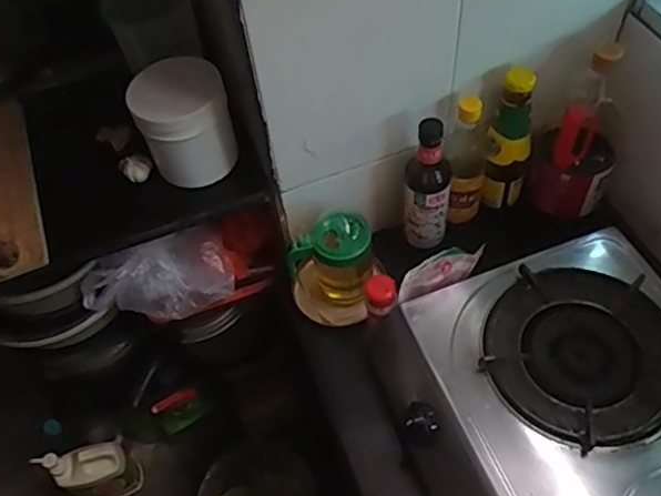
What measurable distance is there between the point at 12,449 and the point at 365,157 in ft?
4.424

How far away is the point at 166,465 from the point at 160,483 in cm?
4.2

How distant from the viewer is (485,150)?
915 millimetres

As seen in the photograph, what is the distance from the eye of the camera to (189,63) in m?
0.872

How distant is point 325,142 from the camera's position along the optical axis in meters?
0.848

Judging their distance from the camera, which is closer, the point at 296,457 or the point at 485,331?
the point at 485,331

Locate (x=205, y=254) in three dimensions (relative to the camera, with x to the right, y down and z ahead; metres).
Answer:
(-0.192, 0.010, 0.969)

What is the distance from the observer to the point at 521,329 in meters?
0.810

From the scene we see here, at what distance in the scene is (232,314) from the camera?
1201mm

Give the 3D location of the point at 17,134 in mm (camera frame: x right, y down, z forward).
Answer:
(-513, -185, 1028)

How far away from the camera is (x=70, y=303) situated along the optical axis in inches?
39.45

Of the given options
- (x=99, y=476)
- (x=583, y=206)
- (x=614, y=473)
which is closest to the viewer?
(x=614, y=473)

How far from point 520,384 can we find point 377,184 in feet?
1.165

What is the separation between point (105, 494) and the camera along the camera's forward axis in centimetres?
149.1

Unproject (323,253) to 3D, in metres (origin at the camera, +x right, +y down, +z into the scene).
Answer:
(-0.010, 0.008, 0.886)

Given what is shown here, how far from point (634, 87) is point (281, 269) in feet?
1.938

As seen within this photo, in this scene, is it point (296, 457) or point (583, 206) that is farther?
point (296, 457)

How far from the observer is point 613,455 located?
2.302 ft

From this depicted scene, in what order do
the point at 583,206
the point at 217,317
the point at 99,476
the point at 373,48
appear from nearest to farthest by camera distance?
the point at 373,48 < the point at 583,206 < the point at 217,317 < the point at 99,476

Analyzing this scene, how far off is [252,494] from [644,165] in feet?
3.333

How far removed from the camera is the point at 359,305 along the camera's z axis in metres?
0.955

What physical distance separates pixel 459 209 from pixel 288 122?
0.309 meters

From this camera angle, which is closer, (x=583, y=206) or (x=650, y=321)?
(x=650, y=321)
